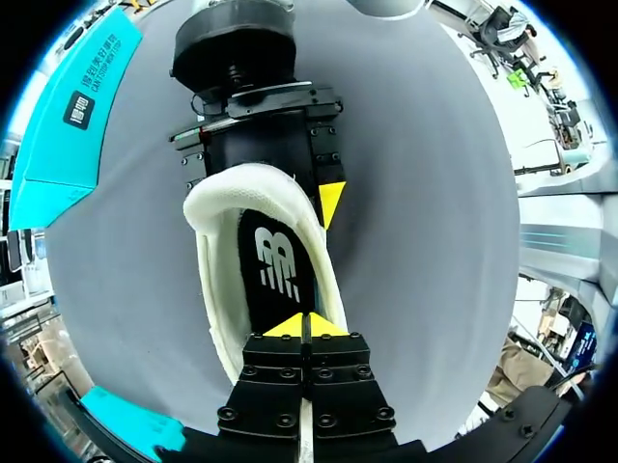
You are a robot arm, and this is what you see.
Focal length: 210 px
I'm wondering how far the dark insole located at column 275, row 271 is from pixel column 262, row 368.

88 millimetres.

Tell me the distance from the viewpoint to the dark insole located at column 275, row 271.

152 millimetres.

Compute the norm of the vector from pixel column 416, row 107 to pixel column 310, row 134.

163 millimetres.

Check which of pixel column 416, row 107 and pixel column 310, row 134 is farther from the camera.

Pixel column 416, row 107.

How far do you reckon pixel column 247, row 74 is from pixel column 262, row 217?

103 millimetres.

Give the depth of pixel column 247, row 74 relative to the camera.

96 millimetres.

which one is more distant pixel column 300, row 310 or pixel column 262, row 368

Pixel column 300, row 310.

How much extra depth does pixel column 387, row 107 have over pixel column 262, row 217?

38 millimetres.

